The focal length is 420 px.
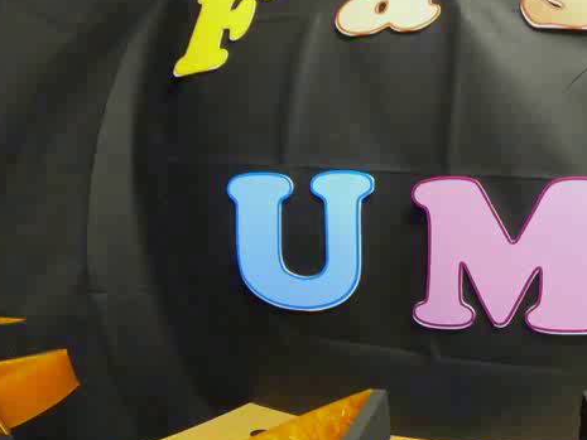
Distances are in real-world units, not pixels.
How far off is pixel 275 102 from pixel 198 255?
425 mm

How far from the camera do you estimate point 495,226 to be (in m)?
0.61

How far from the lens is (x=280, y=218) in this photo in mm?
832

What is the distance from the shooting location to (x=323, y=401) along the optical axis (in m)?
0.81

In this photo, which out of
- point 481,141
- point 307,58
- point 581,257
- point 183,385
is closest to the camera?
point 581,257

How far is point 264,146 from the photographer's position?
862mm

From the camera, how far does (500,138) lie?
61.9cm

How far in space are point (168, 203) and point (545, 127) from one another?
2.882 ft

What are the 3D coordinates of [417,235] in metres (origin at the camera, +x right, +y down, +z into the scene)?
(0.219, 0.031, 0.691)

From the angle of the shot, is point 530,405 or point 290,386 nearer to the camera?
point 530,405

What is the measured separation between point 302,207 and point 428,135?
0.958 ft

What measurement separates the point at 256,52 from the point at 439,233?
0.64 meters

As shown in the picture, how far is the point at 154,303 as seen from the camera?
1012 millimetres

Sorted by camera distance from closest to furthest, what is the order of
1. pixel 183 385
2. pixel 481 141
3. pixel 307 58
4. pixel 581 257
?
pixel 581 257, pixel 481 141, pixel 307 58, pixel 183 385

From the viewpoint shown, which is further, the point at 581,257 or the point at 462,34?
the point at 462,34

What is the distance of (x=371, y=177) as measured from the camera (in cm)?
73.8

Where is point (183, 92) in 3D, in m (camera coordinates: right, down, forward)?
(-0.324, -0.363, 1.012)

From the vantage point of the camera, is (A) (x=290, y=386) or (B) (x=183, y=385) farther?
(B) (x=183, y=385)

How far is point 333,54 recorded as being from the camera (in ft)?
2.62

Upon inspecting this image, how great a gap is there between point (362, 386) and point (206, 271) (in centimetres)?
45.2

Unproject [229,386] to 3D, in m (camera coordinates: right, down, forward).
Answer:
(-0.202, 0.456, 0.944)

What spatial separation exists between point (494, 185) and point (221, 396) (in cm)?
87.4

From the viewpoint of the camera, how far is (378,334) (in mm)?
734
